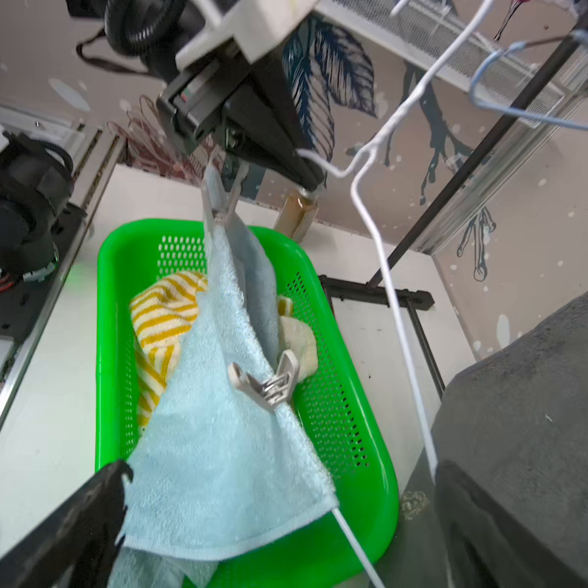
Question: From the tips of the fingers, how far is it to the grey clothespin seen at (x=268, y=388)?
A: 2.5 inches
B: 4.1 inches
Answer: B

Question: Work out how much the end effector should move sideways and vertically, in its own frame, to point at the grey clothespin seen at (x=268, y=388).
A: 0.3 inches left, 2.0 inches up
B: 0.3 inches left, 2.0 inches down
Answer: B

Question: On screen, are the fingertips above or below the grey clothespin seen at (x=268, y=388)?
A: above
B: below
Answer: B

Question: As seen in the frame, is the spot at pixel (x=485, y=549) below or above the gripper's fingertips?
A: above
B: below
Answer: B

